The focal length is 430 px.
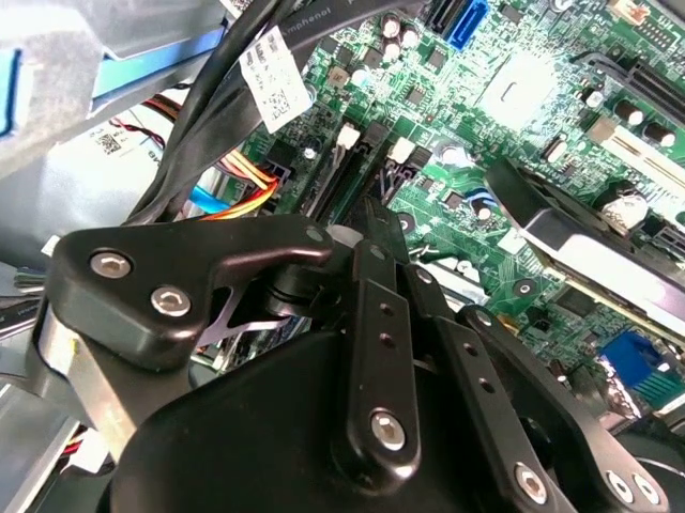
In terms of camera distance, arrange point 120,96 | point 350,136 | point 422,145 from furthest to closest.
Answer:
point 422,145 > point 350,136 > point 120,96

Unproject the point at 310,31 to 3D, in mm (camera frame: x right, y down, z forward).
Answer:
(-7, -52, 99)

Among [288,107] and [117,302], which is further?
[288,107]

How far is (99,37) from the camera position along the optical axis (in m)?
0.067

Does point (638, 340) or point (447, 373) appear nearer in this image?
point (447, 373)

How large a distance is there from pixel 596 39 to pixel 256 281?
0.151 m

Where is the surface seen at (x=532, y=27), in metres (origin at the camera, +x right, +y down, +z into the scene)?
(0.070, -0.083, 0.154)

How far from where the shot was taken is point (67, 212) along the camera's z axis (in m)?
0.221

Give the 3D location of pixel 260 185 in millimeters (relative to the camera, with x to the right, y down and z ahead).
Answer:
(-30, -25, 157)

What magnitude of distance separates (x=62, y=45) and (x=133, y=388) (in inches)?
2.06

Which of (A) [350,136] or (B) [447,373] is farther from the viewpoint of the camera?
(A) [350,136]

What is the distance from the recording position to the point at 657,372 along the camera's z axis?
0.211 meters

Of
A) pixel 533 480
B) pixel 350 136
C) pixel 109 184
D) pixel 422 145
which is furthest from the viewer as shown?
pixel 109 184

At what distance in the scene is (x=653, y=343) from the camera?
23.0 cm

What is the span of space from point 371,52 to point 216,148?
8.3 cm

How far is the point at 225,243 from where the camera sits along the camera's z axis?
0.096 metres

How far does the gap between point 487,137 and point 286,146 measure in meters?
0.085

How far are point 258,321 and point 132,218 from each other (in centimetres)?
6.5

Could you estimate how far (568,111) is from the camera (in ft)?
0.556

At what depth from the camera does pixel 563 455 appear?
0.297 feet

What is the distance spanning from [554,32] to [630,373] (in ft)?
0.569

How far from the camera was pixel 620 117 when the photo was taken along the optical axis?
6.47 inches

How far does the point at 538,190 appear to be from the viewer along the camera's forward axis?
13.2 centimetres
